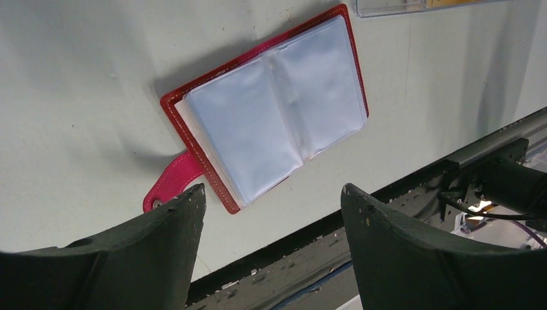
Which one is closer up, the spot at pixel [212, 97] or the spot at pixel [378, 290]?
A: the spot at pixel [378, 290] B: the spot at pixel [212, 97]
A
Camera distance of the spot at pixel [73, 209]?
A: 0.120m B: 0.252m C: 0.174m D: 0.366m
C
The spot at pixel [98, 66] is how far from the camera?
A: 0.157m B: 0.318m C: 0.038m D: 0.078m
A
What's the camera depth reading for the spot at pixel [531, 106]?
A: 0.136m B: 0.428m C: 0.077m D: 0.241m
B
Based on this photo, what's the distance between the spot at pixel [212, 97] and the spot at pixel [98, 66]?
A: 0.066m B: 0.128m
A
